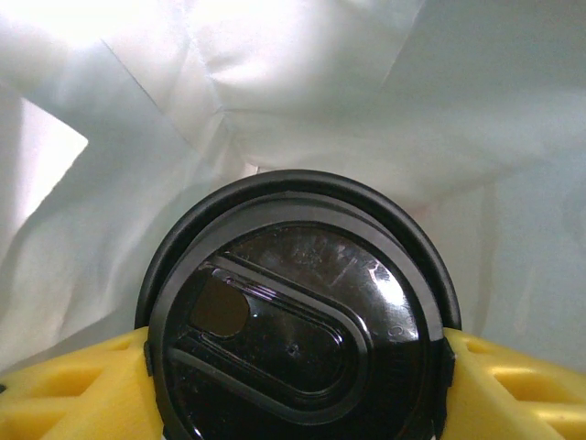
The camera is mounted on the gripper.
How far is the spot at [238, 309] from me, looking through this camera, in millimetres?
about 77 mm
Work out how far the spot at [71, 361] is from the takeout coffee located at [293, 330]. Answer in millimetres.
about 46 mm
Please tell me the depth of the takeout coffee located at [293, 330] as seen from the camera. Answer in millimetres.
about 76 mm
Checking: how far is the spot at [98, 371] from my camera right now, in millimetres?
about 69 mm
need distance the spot at [396, 408] to the spot at [195, 423]
Answer in millimetres.
about 45 mm
From the camera's point of view, is the spot at [75, 385] more than 150 mm away?
no
what is distance of the spot at [396, 408] to the camera
Answer in millimetres.
about 80 mm
Tell me how far into the scene the spot at [399, 399] sits, measured from the camera. Answer in millimetres.
about 80 mm
